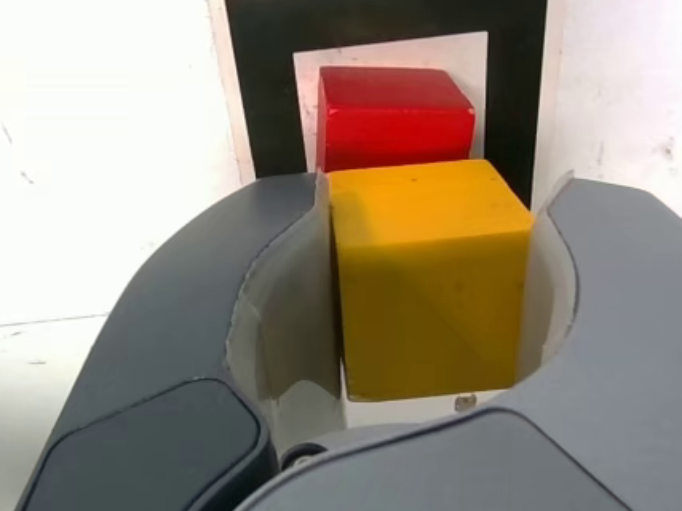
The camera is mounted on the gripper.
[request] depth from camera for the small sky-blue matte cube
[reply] No small sky-blue matte cube in view, so I can't say.
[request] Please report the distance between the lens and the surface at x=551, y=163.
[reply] The surface at x=551, y=163 sits about 0.221 m away.
